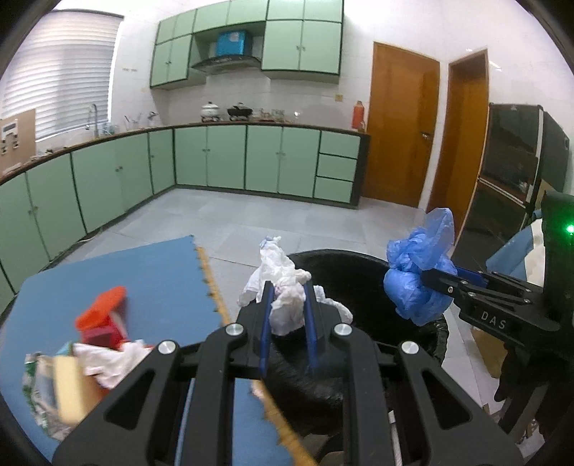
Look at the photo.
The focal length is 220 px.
1. I need the actual distance from the black-lined bin at (362, 272) to the blue mat at (144, 272), not the on-screen one. Report lengths in mm.
454 millimetres.
2. Ranking the spot at pixel (236, 403) and the black-lined bin at (362, 272) by distance from the camera, which comes out farther?
The black-lined bin at (362, 272).
3. Is the spot at pixel (349, 142) or is the blue mat at (144, 272) the farther one from the camera?
The spot at pixel (349, 142).
